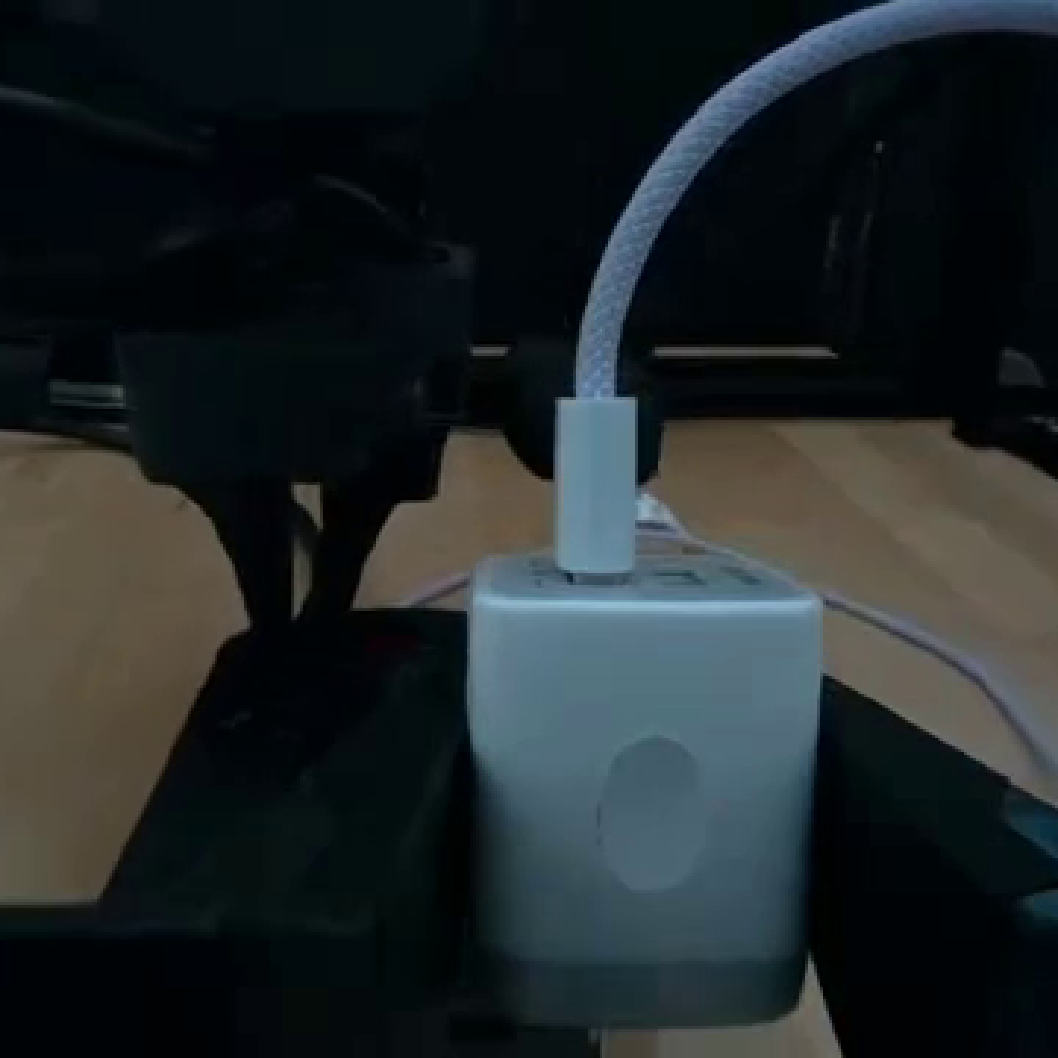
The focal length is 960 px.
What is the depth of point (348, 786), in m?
0.074
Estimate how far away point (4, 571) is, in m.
0.349
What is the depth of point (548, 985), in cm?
8.2
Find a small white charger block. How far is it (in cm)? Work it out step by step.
Position in the image: (645, 677)
Edges: (477, 784), (812, 784)
Apparent span = 812 - 477 = 335 px
Real span ≈ 2.9 cm
Distance from the camera = focal length · real span / apparent span = 960 · 2.9 / 335 = 8.3 cm
